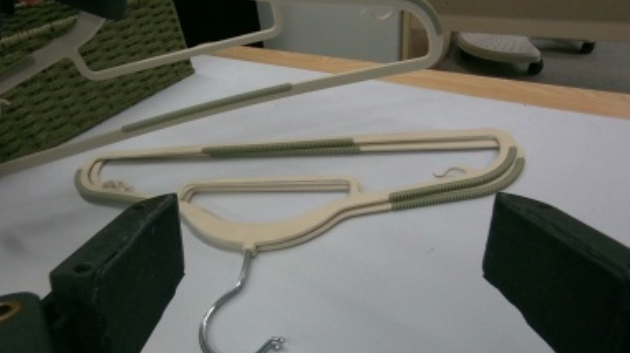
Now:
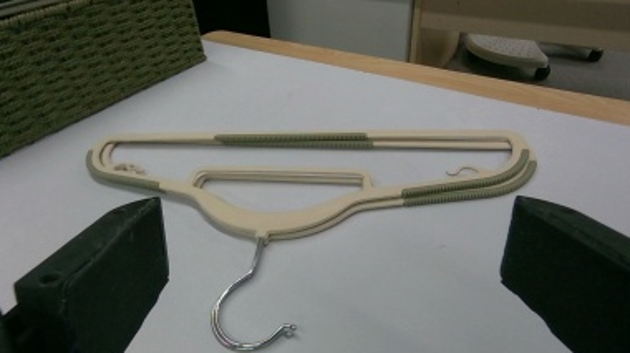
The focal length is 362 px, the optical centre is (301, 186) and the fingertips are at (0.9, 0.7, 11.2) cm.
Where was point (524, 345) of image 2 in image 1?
[512, 342]
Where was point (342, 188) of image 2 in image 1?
[329, 195]
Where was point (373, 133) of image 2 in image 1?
[360, 138]
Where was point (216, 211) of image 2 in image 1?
[203, 224]
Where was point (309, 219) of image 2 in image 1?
[296, 228]
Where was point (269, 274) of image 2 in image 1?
[257, 286]
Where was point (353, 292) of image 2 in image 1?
[342, 300]
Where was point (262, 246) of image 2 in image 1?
[249, 257]
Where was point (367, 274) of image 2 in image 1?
[355, 281]
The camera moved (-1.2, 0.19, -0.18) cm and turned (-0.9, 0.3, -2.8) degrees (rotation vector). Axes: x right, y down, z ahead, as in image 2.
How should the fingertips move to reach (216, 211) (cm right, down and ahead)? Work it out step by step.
Match in image 1: (203, 224)
Lens distortion: small
Corrected for the turn = (203, 224) rotated by (0.9, -0.3, 2.8) degrees = (200, 213)
Parallax in x = 200 − 216 = -16 px
Pixels from centre = 200 − 301 = -101 px
Depth = (focal length × move right − pixels from centre × move ahead) / parallax = (362 × (-1.2) − (-101) × (-0.18)) / (-16) = (-434.4 − 18.18) / (-16) = -452.58 / (-16) = 28.3 cm
Right of the camera = (x − centre x) × depth / focal length = (216 − 301) × 28.3 / 362 = -6.6 cm
Down from the camera = (y − centre y) × depth / focal length = (211 − 186) × 28.3 / 362 = 2.0 cm
Offset = (right, down, depth) − fingertips = (-6.6, 2.0, 28.3) − (0.9, 0.7, 11.2) = (-7.5, 1.3, 17.1) cm
Would the fingertips close on that exact spot? no
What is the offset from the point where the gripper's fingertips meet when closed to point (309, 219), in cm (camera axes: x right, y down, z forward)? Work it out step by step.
Match in image 1: (296, 228)
Lens distortion: small
Corrected for the turn = (296, 228) rotated by (0.9, -0.3, 2.8) degrees = (292, 222)
Parallax in x = 292 − 309 = -17 px
Pixels from centre = 292 − 301 = -9 px
Depth = (focal length × move right − pixels from centre × move ahead) / parallax = (362 × (-1.2) − (-9) × (-0.18)) / (-17) = (-434.4 − 1.62) / (-17) = -436.02 / (-17) = 25.6 cm
Right of the camera = (x − centre x) × depth / focal length = (309 − 301) × 25.6 / 362 = 0.6 cm
Down from the camera = (y − centre y) × depth / focal length = (219 − 186) × 25.6 / 362 = 2.3 cm
Offset = (right, down, depth) − fingertips = (0.6, 2.3, 25.6) − (0.9, 0.7, 11.2) = (-0.3, 1.6, 14.4) cm
Would the fingertips close on that exact spot? no
